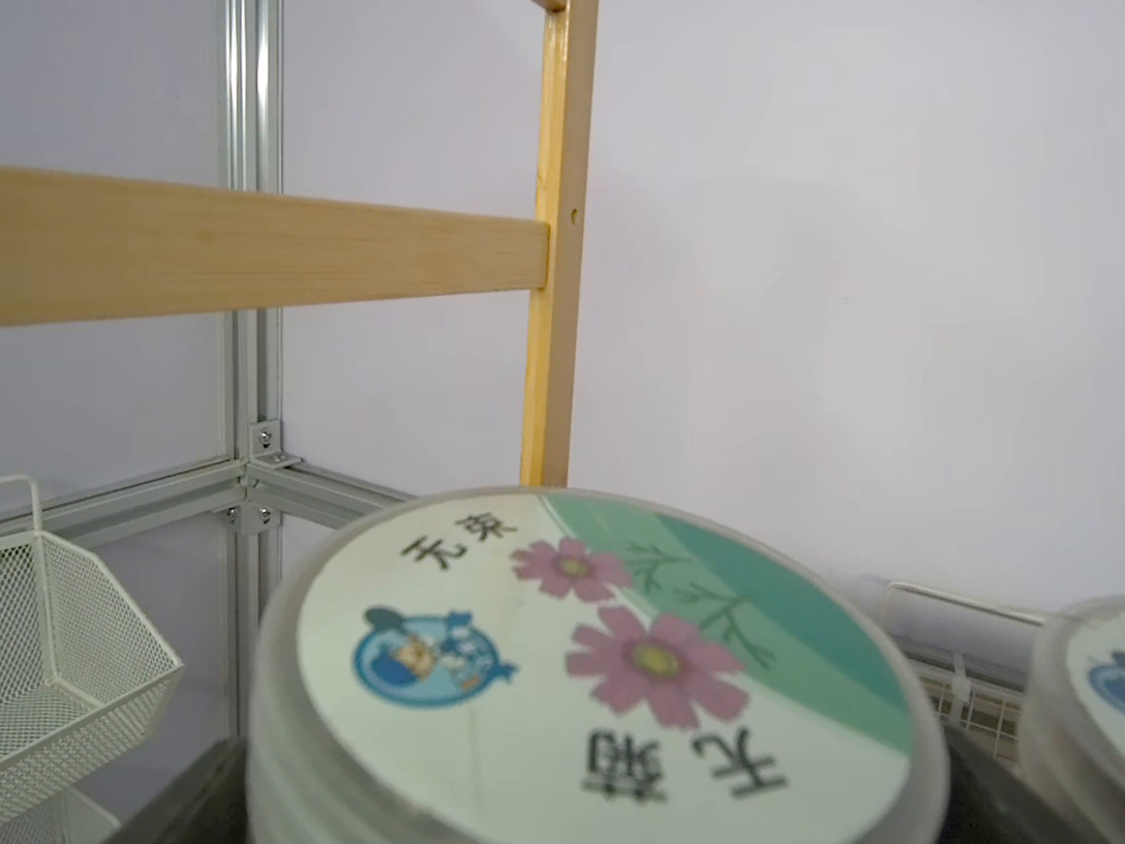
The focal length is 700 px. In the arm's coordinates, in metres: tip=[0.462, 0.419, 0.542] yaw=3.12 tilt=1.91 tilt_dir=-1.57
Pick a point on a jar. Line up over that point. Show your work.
Jar: pixel (598, 752)
Spot straight below the gripper: (586, 770)
Offset right in the image ≈ 0.000 m
Offset up in the image ≈ -0.023 m, ignoring height (the point only appears above the landing spot because of the viewpoint)
Image right, in the arm's axes = (cos(yaw), sin(yaw)) = (cos(3.12), sin(3.12)) = (-1.000, 0.022)
Image up, in the arm's axes = (-sin(yaw), cos(yaw)) = (-0.022, -1.000)
Move = offset right × image right + offset up × image up = 0.000 × (-1.000, 0.022) + (-0.023) × (-0.022, -1.000) = (0.001, 0.023) m
Goal = tip + move = (0.462, 0.419) + (0.001, 0.023) = (0.463, 0.442) m
Length of the move = √(0.001² + 0.023²) = 0.023 m
Lined up before moving (within 0.02 m)? 0.023 ≥ 0.02, so no
